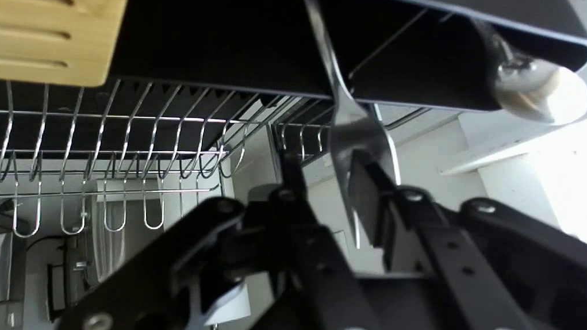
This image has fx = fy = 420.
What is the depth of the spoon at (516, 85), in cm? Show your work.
Physical size ≈ 2.9 cm
Edges: (503, 108), (532, 57)
Size in the image = √((532 - 503)² + (108 - 57)²) = 59 px
Depth = focal length · physical size / size in the image = 420 · 2.9 / 59 = 20.6 cm
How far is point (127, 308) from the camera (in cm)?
8.3
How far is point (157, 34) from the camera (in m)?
0.143
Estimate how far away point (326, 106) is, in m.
0.436
